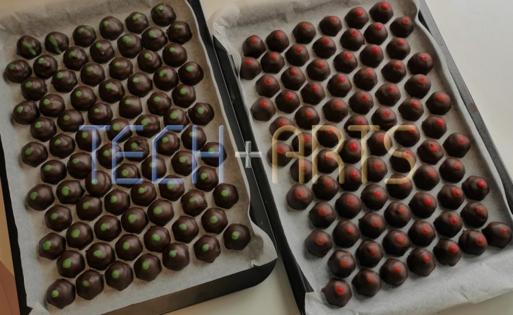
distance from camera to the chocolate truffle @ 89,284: 737 millimeters
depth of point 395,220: 769 millimeters
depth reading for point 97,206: 768 millimeters
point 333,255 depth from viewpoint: 754 millimeters
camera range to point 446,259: 762 millimeters
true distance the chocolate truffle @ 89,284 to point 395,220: 324 millimeters
